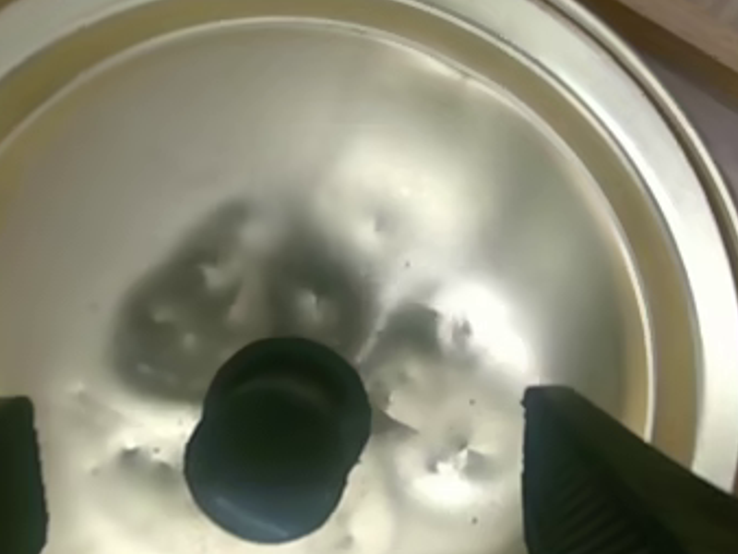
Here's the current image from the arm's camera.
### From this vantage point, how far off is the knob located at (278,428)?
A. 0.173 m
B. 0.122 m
B

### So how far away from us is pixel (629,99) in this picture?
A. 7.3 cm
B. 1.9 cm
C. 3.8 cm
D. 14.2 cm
D

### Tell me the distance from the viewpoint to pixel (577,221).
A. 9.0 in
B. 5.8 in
B

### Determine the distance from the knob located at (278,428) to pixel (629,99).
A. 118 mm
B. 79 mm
B

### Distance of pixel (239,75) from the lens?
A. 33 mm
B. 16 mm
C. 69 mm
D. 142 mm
D

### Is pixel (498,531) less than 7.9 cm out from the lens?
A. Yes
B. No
B

